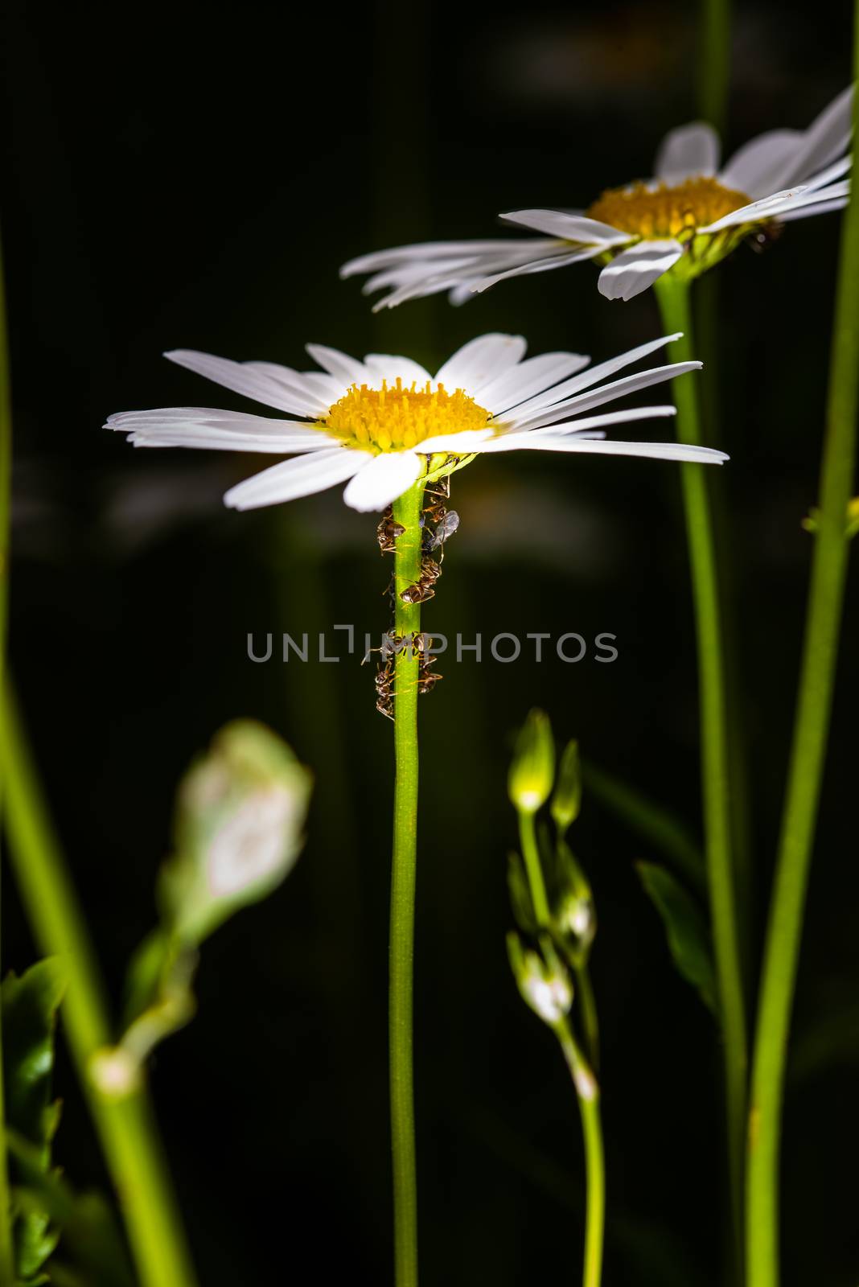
Q1. distance camera the yellow pollen florets at (401, 416)
Use centimetres. Return JSON.
A1. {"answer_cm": 14.1}

Q2. Taking the white petal at (622, 450) as the reference, how far behind it is the shadowed stem at (710, 753) in depth in centimetres? Return JSON.
A2. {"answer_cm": 2.7}

Q3. From this vantage point, how far off is the flower bud at (233, 829) in centimetres? Return JSON.
A3. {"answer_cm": 10.9}

Q4. how far away is the white daisy flower at (409, 417) from the camera in this shot
Use centimetres. Return JSON.
A4. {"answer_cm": 14.1}

Q5. In this picture, how far from the camera is point (231, 812) in centimetres? Return JSON.
A5. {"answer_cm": 10.9}

Q6. Could you check which is nearer to the camera, point (233, 833) or point (35, 1053)? Return JSON.
A6. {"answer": "point (233, 833)"}

Q7. Estimate depth: point (207, 886). Use centimetres. Return JSON.
A7. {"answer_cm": 11.0}

